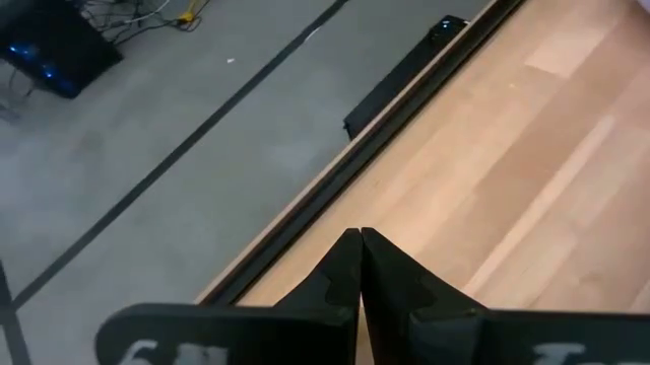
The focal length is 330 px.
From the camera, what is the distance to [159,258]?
150.7 cm

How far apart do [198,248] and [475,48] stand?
4.598ft

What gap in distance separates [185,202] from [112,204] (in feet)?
1.490

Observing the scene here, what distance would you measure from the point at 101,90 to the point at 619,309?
2828 mm

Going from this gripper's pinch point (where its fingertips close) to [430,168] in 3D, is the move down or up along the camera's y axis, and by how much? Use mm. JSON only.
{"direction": "up", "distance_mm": 37}

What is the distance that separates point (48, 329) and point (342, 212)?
1804 mm

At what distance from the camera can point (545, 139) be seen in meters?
0.324

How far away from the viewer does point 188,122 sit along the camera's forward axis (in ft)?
6.228

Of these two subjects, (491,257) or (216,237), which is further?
(216,237)

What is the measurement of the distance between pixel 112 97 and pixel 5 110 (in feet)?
2.662

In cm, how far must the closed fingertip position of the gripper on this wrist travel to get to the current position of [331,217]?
23.5

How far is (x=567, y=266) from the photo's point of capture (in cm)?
26.8

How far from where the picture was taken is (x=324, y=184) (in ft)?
1.157

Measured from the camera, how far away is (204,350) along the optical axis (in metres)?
0.035

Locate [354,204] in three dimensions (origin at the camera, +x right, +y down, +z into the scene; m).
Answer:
(0.028, 0.020, 0.345)

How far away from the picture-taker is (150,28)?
8.227 feet

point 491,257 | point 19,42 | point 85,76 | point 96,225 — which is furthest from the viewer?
point 85,76

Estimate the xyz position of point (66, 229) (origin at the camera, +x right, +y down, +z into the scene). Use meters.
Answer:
(-1.395, 0.236, 1.735)

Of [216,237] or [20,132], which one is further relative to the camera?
[20,132]

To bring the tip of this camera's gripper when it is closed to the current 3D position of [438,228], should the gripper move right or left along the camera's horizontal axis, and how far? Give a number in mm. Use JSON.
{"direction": "right", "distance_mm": 94}

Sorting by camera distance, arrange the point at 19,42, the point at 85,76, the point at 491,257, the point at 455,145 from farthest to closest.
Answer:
the point at 85,76 > the point at 19,42 > the point at 455,145 > the point at 491,257

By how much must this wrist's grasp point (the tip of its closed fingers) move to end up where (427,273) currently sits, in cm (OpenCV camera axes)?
(1.1, 0.0, -4.0)

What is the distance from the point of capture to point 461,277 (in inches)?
11.25

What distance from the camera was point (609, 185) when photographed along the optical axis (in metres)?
0.290

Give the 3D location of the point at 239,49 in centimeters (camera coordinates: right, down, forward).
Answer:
(-57.1, -87.9, 210.6)

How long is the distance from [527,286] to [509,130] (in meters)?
0.159

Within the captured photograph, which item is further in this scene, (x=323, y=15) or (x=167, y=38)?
(x=167, y=38)
